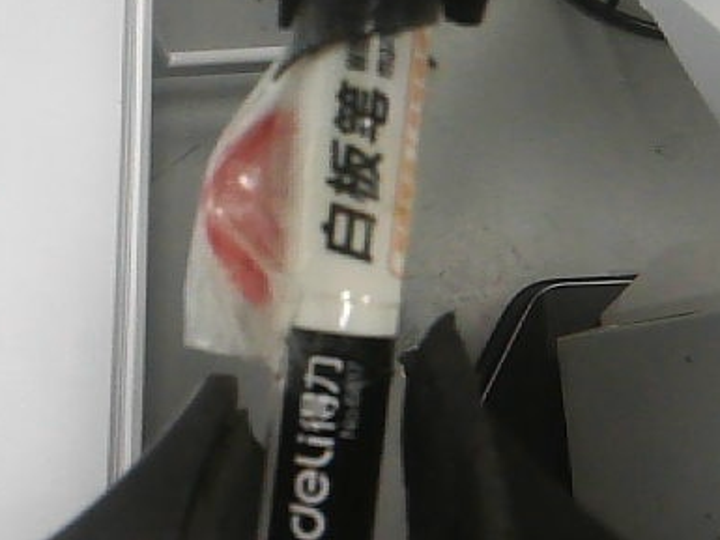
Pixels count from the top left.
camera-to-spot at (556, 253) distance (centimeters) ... 106.9
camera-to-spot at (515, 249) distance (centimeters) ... 107.1
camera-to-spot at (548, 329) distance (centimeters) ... 92.2
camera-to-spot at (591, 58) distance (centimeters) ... 113.4
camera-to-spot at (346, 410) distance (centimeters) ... 11.3
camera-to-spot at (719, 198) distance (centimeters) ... 108.2
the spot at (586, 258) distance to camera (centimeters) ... 106.6
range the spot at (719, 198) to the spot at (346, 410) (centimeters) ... 106.0
